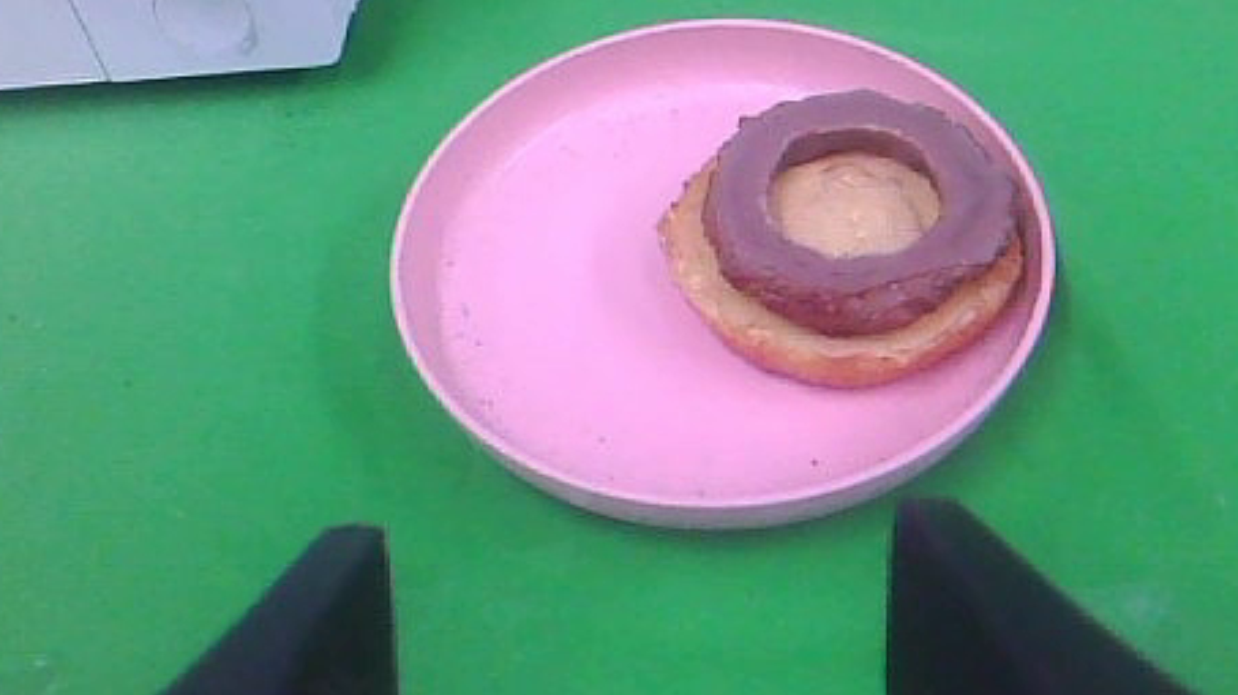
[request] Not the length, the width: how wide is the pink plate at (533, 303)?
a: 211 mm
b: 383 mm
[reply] a
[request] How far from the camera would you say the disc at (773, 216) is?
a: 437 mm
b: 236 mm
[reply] a
